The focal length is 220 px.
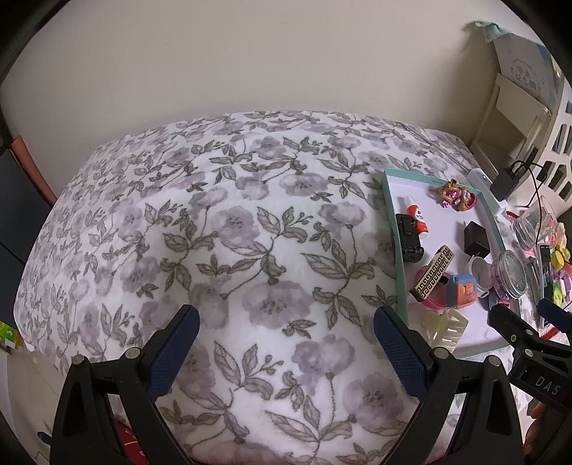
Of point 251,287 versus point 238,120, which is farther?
point 238,120

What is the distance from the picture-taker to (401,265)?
0.237m

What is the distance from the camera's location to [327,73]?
416 mm

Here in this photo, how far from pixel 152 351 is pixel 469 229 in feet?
1.345

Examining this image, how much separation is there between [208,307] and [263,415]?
14.4 centimetres

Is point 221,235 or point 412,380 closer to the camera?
point 412,380

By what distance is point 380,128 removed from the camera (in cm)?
44.7

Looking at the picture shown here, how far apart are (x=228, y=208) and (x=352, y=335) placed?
0.816 ft

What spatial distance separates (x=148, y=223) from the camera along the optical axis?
1.064 ft

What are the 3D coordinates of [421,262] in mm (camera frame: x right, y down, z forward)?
(188, 23, 262)

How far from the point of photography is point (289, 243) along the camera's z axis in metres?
0.292

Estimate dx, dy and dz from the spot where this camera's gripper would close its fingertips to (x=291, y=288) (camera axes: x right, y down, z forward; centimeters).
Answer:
(0.8, 1.6, 12.9)

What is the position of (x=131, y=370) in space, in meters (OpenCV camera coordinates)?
(-0.054, 0.044, 0.055)

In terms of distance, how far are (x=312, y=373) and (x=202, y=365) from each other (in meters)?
0.124

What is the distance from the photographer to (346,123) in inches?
17.94

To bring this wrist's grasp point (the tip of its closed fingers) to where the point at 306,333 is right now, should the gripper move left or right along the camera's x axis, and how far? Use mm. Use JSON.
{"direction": "right", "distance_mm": 24}

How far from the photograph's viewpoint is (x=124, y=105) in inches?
18.35

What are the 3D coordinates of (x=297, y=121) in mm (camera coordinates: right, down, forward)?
(30, -293, 461)

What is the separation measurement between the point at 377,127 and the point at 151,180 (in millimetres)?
538

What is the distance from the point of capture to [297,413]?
182 millimetres

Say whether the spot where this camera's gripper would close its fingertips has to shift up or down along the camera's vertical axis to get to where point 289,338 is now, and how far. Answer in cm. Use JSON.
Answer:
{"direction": "down", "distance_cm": 6.7}

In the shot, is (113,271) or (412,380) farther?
(113,271)

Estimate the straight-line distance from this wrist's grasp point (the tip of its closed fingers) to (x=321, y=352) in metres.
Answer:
0.126

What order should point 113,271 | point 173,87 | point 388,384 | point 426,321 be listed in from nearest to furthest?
point 388,384
point 426,321
point 113,271
point 173,87

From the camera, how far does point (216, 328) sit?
23.6cm

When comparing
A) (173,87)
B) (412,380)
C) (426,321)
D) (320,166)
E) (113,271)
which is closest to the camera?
(412,380)

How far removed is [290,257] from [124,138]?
72.3cm
